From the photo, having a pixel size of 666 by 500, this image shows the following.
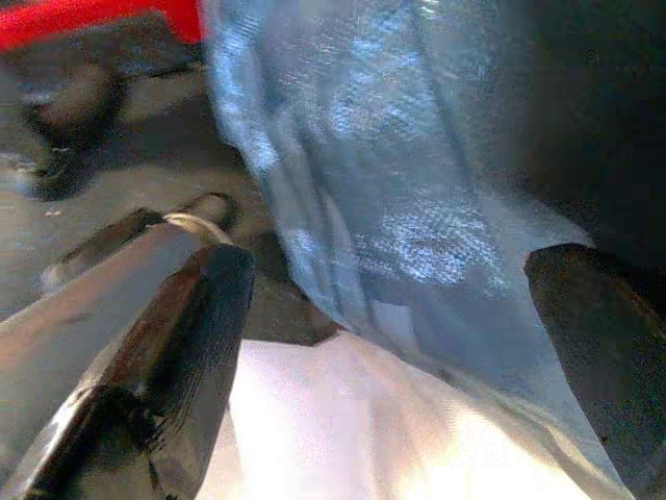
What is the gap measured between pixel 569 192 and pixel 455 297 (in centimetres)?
10.1

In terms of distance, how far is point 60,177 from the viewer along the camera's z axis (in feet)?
1.950

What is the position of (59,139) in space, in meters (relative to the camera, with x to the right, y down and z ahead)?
(-0.369, -0.143, 0.565)

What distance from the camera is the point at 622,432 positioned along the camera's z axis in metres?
0.071

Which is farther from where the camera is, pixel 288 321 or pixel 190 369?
pixel 288 321

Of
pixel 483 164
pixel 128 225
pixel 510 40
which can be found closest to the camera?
pixel 510 40

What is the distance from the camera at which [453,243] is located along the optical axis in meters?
0.177

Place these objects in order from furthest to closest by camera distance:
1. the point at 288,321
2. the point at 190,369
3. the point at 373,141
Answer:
the point at 288,321
the point at 373,141
the point at 190,369

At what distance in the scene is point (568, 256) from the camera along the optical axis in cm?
8.6

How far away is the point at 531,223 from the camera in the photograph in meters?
0.127

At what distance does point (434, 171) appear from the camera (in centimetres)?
16.2

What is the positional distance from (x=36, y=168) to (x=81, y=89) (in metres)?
0.124

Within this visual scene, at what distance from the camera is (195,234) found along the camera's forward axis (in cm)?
28.8

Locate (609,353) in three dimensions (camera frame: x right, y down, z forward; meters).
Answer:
(0.048, 0.019, 0.073)

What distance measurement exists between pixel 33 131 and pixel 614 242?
0.636 metres

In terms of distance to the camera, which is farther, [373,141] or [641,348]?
[373,141]

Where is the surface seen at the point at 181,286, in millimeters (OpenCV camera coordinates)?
(-26, 7, 73)

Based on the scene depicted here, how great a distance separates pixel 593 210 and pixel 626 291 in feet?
0.134

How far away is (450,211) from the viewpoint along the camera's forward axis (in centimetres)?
16.7

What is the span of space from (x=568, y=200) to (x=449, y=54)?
2.04 inches

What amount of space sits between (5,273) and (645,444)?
0.754 m

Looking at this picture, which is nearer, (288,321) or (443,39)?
(443,39)

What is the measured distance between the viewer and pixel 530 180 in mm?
117
